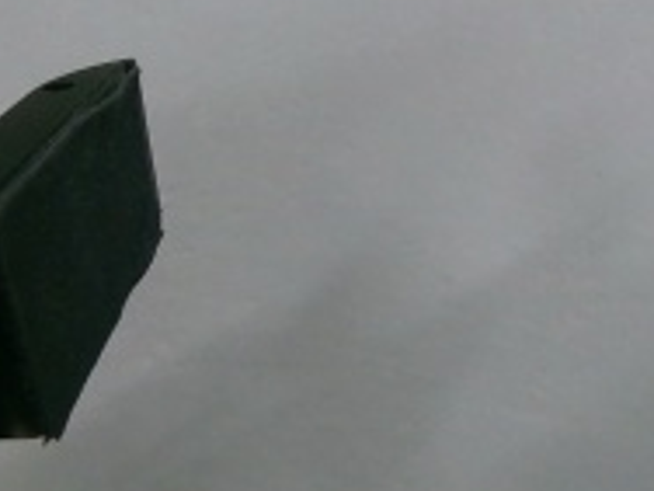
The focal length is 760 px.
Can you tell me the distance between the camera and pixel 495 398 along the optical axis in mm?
127

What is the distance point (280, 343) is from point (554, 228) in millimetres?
56

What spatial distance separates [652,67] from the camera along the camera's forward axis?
158 millimetres

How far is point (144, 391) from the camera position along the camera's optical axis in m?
0.129

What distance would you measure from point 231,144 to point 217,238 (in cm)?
2.1

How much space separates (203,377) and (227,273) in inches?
0.76

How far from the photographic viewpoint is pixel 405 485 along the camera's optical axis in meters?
0.121

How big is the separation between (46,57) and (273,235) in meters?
0.066

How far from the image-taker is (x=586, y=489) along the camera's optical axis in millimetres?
120

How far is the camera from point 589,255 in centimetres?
13.8

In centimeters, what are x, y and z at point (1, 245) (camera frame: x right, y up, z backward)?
(-3.0, 0.0, -7.2)

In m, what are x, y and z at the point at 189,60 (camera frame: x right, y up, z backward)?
(-0.029, 0.039, -0.161)

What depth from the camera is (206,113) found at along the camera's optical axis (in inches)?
6.10

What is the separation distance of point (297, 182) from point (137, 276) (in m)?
0.052

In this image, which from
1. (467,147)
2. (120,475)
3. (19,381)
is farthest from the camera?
(467,147)

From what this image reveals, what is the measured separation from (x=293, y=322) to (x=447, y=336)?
2.7 centimetres

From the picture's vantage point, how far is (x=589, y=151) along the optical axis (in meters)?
0.149

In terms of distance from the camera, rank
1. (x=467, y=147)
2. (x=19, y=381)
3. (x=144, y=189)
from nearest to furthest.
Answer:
(x=19, y=381)
(x=144, y=189)
(x=467, y=147)

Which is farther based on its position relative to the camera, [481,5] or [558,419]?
[481,5]

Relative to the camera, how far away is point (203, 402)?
0.128 meters

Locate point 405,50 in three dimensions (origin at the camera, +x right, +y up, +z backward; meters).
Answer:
(0.017, 0.043, -0.162)

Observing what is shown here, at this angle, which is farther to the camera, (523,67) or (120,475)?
(523,67)
